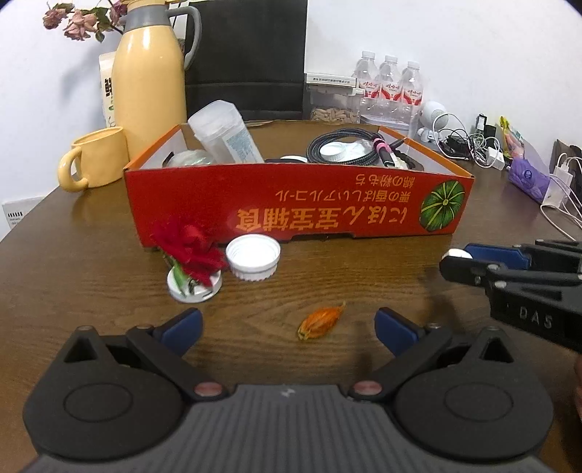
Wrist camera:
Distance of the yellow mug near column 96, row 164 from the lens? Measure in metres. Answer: 0.326 metres.
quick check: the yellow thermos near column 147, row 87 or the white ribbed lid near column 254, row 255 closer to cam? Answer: The closer one is the white ribbed lid.
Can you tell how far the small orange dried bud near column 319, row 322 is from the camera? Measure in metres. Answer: About 0.161 metres from the camera.
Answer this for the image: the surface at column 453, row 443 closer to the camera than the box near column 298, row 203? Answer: yes
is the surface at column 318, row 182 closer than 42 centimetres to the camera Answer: yes
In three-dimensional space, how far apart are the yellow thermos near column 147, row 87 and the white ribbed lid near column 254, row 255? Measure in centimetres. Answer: Roughly 36.6 centimetres in a straight line.
